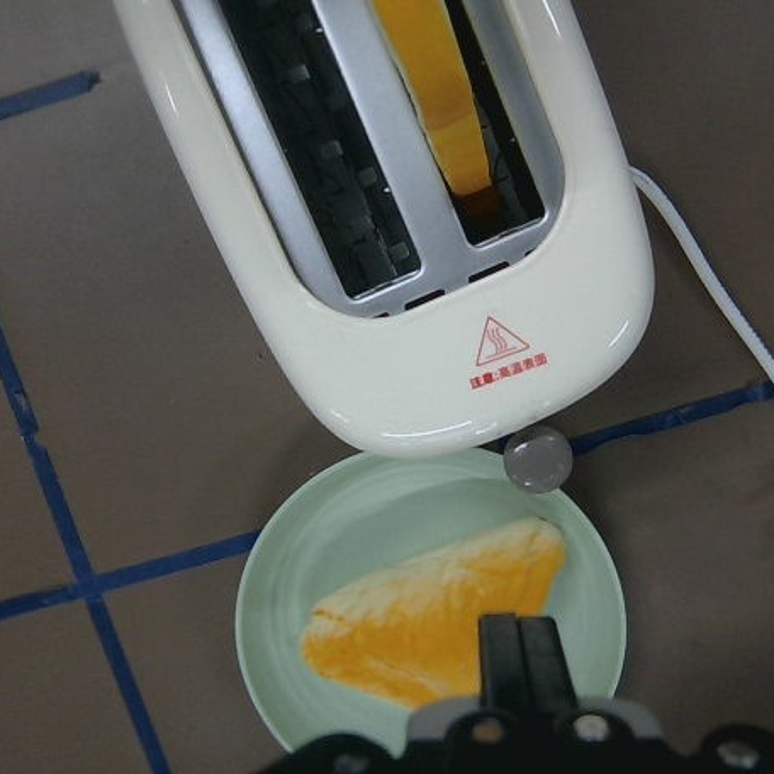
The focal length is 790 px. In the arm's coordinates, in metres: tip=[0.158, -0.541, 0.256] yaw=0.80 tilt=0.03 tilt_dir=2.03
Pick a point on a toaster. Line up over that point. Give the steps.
Toaster: at (421, 313)
Going straight down, the gripper lands at: (478, 458)
Error right in the image ≈ -0.021 m
Error up in the image ≈ 0.072 m
Image right, in the arm's axes = (cos(yaw), sin(yaw)) = (cos(0.80), sin(0.80)) = (0.697, 0.717)
Image up, in the arm's axes = (-sin(yaw), cos(yaw)) = (-0.717, 0.697)
Move = error right × image right + error up × image up = -0.021 × (0.697, 0.717) + 0.072 × (-0.717, 0.697) = (-0.066, 0.035) m
New position = tip + move = (0.158, -0.541) + (-0.066, 0.035) = (0.092, -0.506) m
Distance to move = √((-0.066)² + 0.035²) = 0.075 m
Lined up to begin with (within 0.02 m)? 0.075 ≥ 0.02, so no
